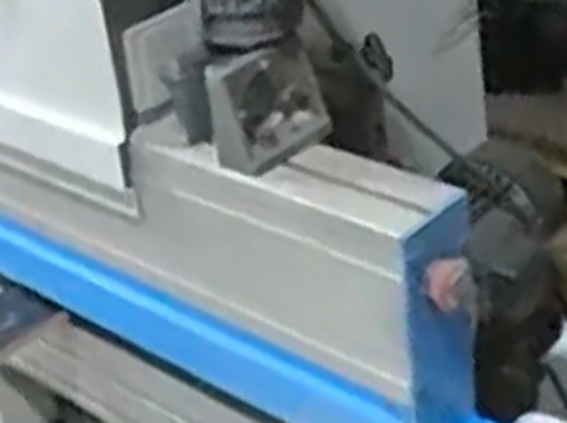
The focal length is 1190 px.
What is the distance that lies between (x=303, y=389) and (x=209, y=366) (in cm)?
10.5

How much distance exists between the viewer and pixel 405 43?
1275mm

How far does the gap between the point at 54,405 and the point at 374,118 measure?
64.1cm

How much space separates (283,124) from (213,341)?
0.21 metres

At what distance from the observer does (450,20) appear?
50.83 inches

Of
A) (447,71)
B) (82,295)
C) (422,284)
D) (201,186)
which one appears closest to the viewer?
(422,284)

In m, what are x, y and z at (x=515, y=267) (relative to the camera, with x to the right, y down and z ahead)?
(0.200, 0.048, 1.034)

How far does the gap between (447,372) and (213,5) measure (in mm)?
342

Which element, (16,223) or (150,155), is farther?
(16,223)

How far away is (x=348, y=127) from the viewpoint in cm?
104.6

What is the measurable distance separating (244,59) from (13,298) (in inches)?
17.04

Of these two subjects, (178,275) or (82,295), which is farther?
(82,295)

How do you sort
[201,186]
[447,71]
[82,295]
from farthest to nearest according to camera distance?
[447,71] > [82,295] > [201,186]

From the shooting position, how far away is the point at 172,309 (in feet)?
3.52

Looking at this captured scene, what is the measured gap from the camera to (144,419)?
1.21 m

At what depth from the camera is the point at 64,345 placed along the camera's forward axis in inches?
49.46

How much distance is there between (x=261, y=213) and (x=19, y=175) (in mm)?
299

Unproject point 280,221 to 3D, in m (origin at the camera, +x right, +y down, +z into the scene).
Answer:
(-0.002, 0.008, 0.939)

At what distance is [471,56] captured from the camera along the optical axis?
133.0cm

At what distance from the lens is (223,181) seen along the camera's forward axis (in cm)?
94.2

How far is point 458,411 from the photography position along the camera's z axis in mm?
967

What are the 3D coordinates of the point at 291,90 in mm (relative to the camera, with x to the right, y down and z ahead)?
(6, -99, 964)
